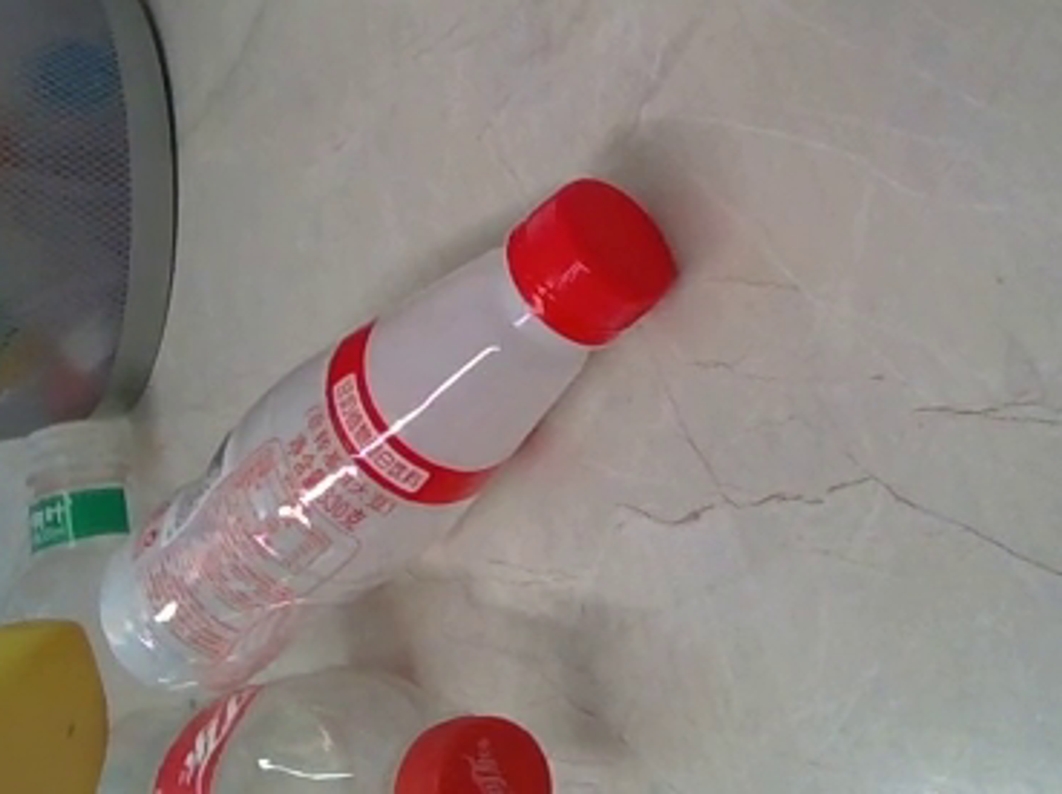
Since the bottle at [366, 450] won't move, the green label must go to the right in the image to meet it.
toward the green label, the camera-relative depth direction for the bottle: farther
